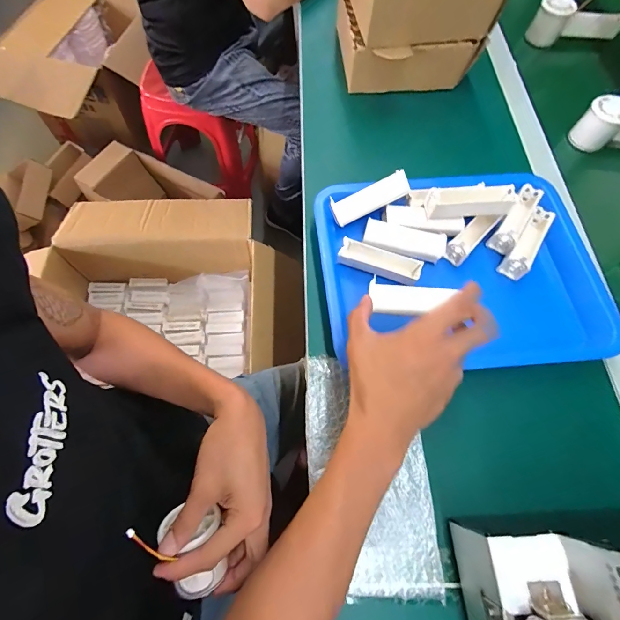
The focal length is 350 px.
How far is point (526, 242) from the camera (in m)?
0.431
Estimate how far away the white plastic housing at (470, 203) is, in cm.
43.5
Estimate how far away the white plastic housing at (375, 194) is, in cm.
45.7
